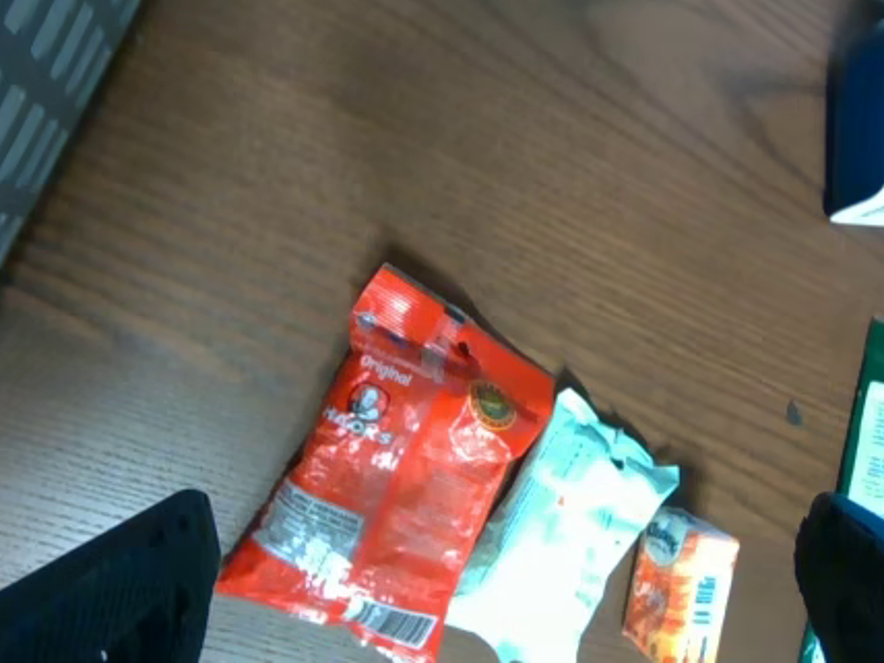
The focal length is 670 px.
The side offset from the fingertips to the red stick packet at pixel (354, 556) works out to 0.065 m to the left.
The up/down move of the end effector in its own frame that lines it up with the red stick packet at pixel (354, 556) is 0.164 m down.
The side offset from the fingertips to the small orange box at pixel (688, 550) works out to 0.094 m to the right.
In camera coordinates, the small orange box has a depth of 0.334 m.
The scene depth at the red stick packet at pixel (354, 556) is 0.297 m.
